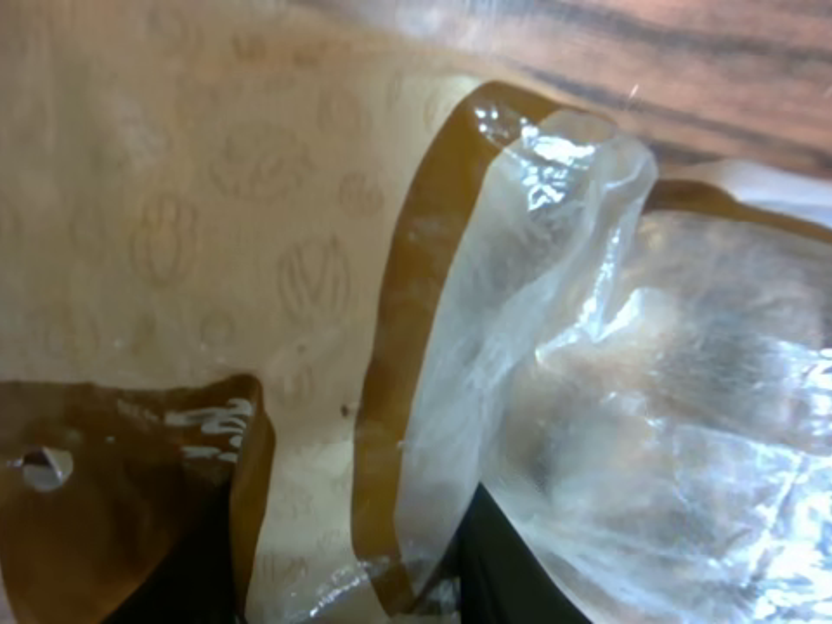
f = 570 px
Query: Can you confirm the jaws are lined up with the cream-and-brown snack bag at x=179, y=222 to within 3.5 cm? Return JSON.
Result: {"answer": false}
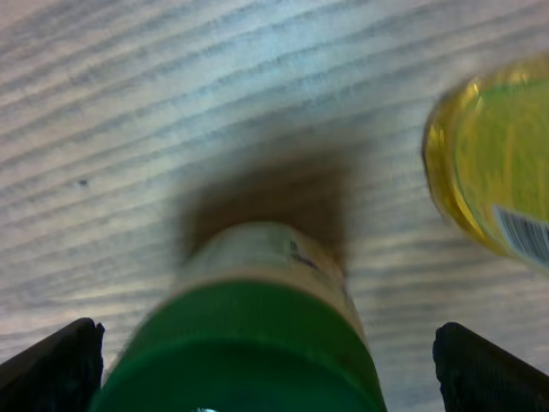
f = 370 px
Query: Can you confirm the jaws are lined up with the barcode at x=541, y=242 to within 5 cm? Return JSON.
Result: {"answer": false}
